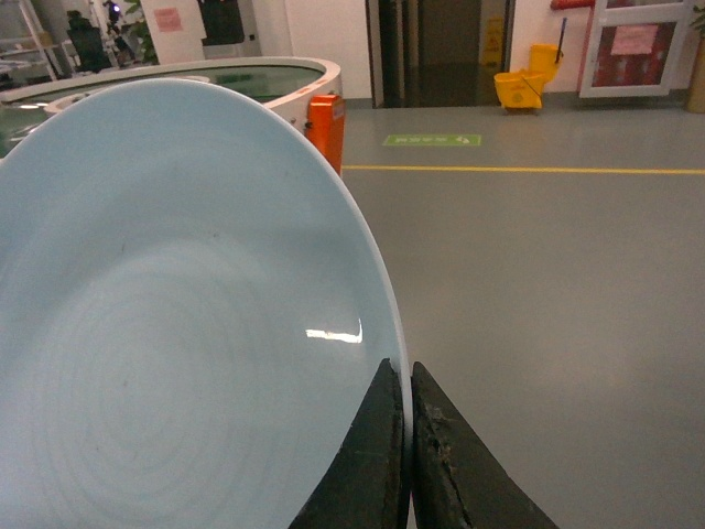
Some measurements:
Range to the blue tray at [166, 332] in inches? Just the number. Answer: 5.2
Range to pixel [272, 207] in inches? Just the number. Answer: 4.8
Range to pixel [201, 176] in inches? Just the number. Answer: 5.2
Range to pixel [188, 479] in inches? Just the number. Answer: 4.8
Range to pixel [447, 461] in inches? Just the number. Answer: 2.8
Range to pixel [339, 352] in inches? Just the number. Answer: 4.4
